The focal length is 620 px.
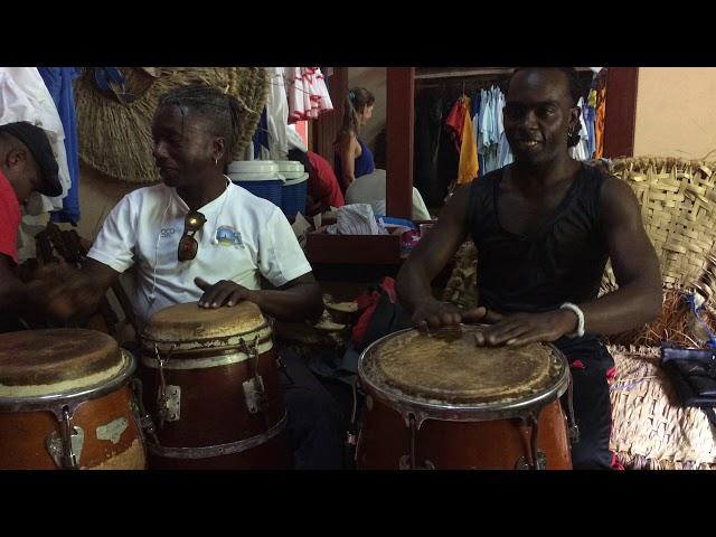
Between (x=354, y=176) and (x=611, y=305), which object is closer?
(x=611, y=305)

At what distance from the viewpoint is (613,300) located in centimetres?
194

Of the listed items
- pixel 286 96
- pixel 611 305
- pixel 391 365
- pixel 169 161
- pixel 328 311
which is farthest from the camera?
pixel 286 96

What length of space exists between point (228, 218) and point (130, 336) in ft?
3.50

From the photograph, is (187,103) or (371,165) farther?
(371,165)

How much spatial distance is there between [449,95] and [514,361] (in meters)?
4.96

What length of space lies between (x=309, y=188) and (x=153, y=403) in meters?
2.73

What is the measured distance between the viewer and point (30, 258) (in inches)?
107

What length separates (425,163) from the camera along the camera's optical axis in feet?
20.3

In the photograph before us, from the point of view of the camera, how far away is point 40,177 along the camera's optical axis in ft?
8.45

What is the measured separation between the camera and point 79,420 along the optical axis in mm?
1595

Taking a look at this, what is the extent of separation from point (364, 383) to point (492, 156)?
4822 millimetres

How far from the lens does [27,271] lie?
2.59 meters

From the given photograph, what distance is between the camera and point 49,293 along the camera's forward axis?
86.6 inches

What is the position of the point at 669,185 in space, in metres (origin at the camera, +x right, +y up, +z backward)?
(1.28, 0.34, -2.55)

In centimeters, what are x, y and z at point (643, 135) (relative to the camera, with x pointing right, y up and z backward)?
(138, 64, -300)

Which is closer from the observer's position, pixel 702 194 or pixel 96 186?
pixel 702 194

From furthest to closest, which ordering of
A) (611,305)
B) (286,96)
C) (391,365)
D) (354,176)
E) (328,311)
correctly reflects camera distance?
(354,176) > (286,96) > (328,311) > (611,305) > (391,365)

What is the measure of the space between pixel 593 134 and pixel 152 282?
4.21 metres

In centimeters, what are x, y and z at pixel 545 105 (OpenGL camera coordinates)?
(65, 56, -214)

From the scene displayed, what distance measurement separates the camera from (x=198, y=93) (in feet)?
7.86

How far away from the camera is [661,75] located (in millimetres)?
2934

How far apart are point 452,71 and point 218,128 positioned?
13.9ft
